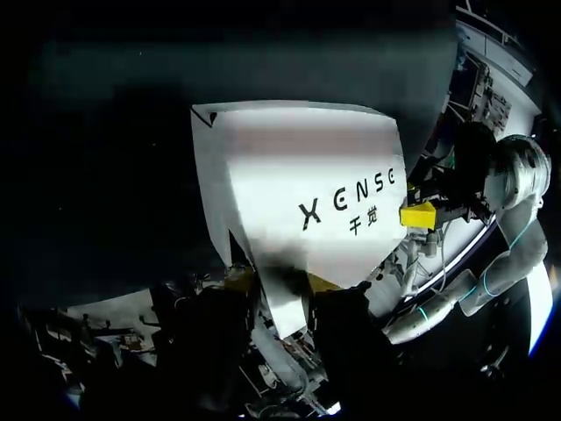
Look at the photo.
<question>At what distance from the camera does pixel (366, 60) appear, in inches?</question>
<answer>5.6 inches.</answer>
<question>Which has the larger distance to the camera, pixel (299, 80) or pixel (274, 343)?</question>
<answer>Pixel (274, 343).</answer>
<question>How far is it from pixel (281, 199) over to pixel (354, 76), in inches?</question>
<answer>6.4 inches.</answer>
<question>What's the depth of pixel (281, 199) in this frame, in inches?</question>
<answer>4.1 inches.</answer>
